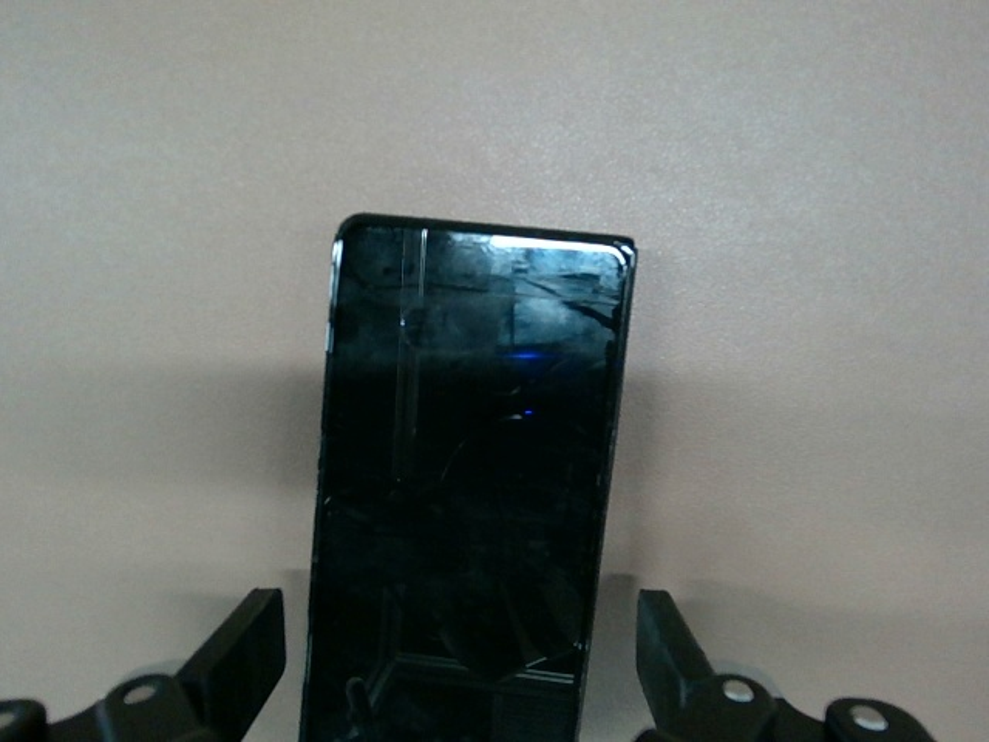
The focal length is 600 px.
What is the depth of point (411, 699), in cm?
14.7
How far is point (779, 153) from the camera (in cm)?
14.1
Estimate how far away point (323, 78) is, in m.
0.145
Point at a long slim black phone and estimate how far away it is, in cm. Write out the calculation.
Location: (462, 462)
Edge pixels: (316, 476), (608, 496)
Span in pixels = sqrt((608 - 316)^2 + (496 - 476)^2) = 293 px
True span ≈ 6.9 cm
Depth = focal length * true span / span in pixels = 600 * 6.9 / 293 = 14.1 cm
